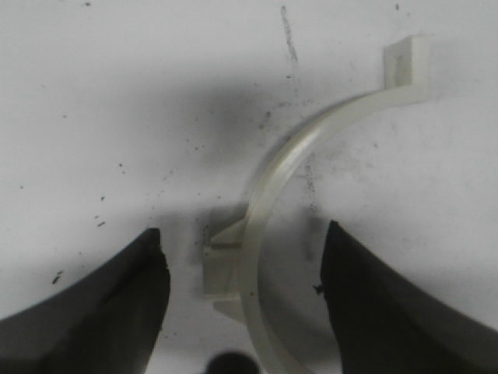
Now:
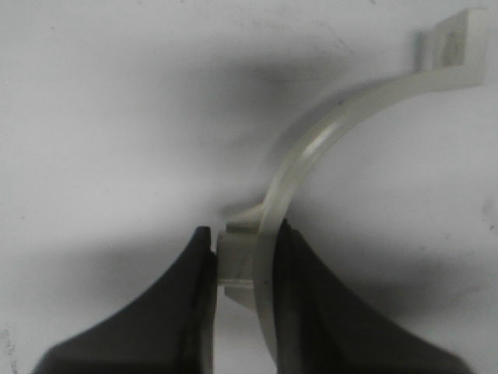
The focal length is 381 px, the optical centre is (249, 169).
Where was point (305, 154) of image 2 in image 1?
moved
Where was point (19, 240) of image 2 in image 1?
out of view
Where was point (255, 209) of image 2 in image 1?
moved
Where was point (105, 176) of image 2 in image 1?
out of view
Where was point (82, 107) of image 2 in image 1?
out of view
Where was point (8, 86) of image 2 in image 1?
out of view
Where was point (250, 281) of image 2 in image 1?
moved
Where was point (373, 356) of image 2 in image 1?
on the gripper
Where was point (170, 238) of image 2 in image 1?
out of view
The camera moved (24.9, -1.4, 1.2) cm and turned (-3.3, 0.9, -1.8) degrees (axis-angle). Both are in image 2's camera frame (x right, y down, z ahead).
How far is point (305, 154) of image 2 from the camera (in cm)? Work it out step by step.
Same point in image 1: it moved, so can't triangulate
Depth: about 12.0 cm
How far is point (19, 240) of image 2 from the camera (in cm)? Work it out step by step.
Same point in image 1: out of view, so can't triangulate
Depth: about 13.8 cm
